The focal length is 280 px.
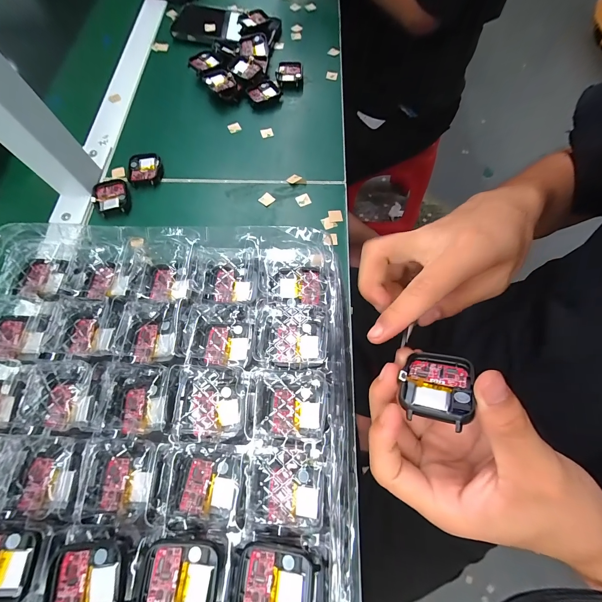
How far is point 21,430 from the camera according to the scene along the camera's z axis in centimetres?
19.4

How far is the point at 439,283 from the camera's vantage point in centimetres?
17.2

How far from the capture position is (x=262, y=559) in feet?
0.544

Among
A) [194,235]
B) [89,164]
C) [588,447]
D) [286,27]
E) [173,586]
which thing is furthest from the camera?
[286,27]

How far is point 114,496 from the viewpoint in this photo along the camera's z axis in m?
0.186

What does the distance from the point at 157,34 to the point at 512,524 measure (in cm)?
69.9

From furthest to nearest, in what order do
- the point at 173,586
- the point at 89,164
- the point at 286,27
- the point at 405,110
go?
the point at 405,110, the point at 286,27, the point at 89,164, the point at 173,586

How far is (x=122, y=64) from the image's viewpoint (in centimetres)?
41.9

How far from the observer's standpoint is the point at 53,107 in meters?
0.530

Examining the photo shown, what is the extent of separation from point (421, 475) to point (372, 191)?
1.295 meters

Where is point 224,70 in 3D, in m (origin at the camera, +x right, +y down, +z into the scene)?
(-0.106, -0.320, 0.390)

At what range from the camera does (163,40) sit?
0.440m

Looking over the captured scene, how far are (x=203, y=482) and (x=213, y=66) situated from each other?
51.1 centimetres

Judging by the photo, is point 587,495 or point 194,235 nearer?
point 587,495

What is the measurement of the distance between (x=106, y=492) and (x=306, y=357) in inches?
6.33

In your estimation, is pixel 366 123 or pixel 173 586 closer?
pixel 173 586

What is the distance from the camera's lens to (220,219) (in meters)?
0.324

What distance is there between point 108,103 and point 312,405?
481 millimetres

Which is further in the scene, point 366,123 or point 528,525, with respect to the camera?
point 366,123

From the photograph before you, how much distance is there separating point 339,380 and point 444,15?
552 mm

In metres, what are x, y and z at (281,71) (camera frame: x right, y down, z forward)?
(-0.028, -0.331, 0.405)

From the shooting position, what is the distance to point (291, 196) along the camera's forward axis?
336 mm

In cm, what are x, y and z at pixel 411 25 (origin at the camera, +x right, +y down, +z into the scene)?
(17.5, -43.5, 44.4)
